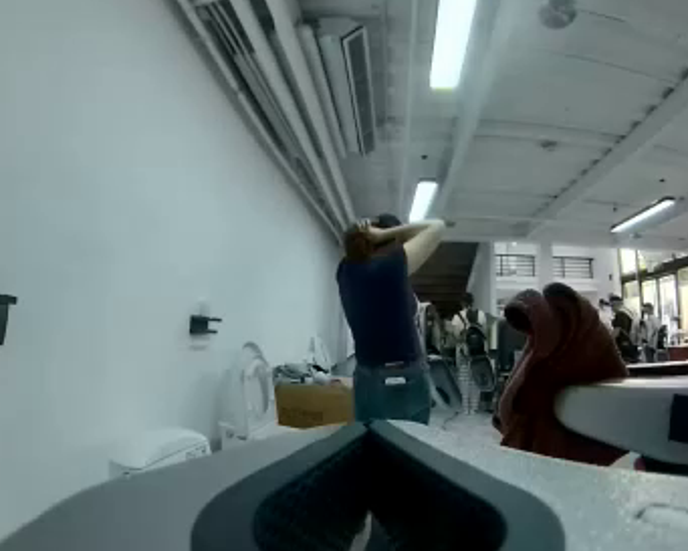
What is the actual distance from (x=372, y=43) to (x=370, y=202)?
2.616 m

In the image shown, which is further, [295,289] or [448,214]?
[448,214]

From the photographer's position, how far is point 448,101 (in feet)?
7.184

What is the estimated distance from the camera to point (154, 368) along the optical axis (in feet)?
4.173

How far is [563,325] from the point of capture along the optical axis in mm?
118

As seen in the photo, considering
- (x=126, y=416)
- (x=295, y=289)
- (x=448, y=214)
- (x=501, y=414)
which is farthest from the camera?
(x=448, y=214)

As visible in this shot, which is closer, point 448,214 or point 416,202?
point 416,202

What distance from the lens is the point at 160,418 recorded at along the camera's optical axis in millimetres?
1272

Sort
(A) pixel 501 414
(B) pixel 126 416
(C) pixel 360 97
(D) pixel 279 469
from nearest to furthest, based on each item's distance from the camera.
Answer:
(D) pixel 279 469, (A) pixel 501 414, (B) pixel 126 416, (C) pixel 360 97

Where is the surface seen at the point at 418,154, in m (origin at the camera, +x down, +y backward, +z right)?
(-1.273, -2.991, 0.772)

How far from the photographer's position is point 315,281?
13.395 feet

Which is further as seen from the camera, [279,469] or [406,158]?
[406,158]

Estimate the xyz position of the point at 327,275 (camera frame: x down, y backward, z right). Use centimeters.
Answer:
(0.2, -466.6, -25.0)

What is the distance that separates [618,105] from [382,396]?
2.922 metres

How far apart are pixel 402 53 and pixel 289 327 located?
8.516 ft

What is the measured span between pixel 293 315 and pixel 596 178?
3.701 metres

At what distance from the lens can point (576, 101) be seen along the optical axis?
1879mm

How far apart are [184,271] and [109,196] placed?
22.70 inches

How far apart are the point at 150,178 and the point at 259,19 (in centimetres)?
101.8

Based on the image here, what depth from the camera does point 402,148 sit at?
9.294ft

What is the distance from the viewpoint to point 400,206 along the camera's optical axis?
4098 millimetres

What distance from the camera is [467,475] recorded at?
0.066 metres

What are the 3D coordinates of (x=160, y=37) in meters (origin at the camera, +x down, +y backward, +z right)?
(-1.102, -1.097, -0.882)
